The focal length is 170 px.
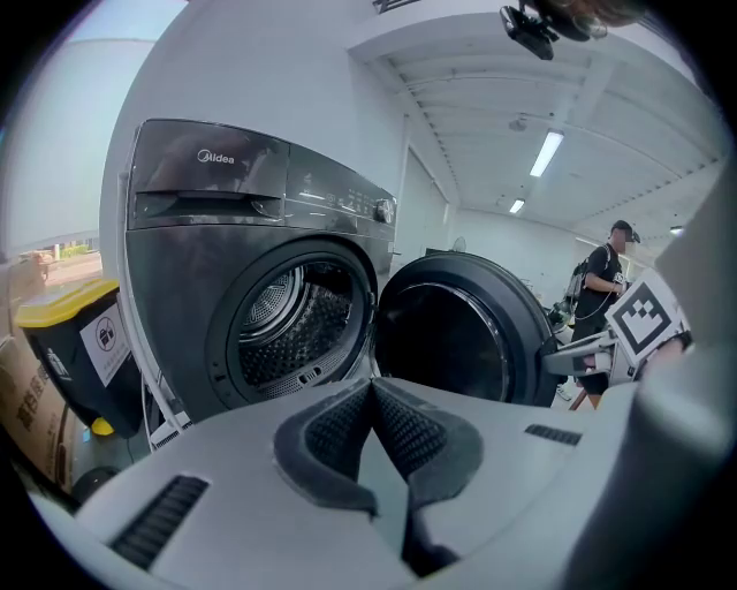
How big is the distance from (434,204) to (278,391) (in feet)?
14.840

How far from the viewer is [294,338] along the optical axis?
739 millimetres

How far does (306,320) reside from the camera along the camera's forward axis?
0.793 metres

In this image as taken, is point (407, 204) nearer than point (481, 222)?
Yes

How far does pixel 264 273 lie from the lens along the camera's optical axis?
9.88 inches

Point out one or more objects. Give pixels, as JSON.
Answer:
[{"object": "yellow-lidded bin", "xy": [75, 347]}]

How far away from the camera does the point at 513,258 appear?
14.872 feet

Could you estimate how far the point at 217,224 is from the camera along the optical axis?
16.6cm

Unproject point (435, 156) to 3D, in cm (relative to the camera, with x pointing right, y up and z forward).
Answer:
(125.9, 255.4, 258.7)

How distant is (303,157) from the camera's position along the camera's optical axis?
22.3cm

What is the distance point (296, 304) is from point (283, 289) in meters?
0.097

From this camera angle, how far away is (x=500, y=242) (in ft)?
15.315

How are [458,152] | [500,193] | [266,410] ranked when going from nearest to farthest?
[266,410] → [458,152] → [500,193]

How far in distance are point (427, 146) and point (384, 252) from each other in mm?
3063

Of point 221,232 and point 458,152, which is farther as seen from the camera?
point 458,152

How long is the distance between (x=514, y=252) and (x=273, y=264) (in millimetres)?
6522

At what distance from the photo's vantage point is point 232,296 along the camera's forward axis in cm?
21.2

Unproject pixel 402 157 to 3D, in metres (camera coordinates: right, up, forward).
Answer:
(0.427, 1.676, 1.779)
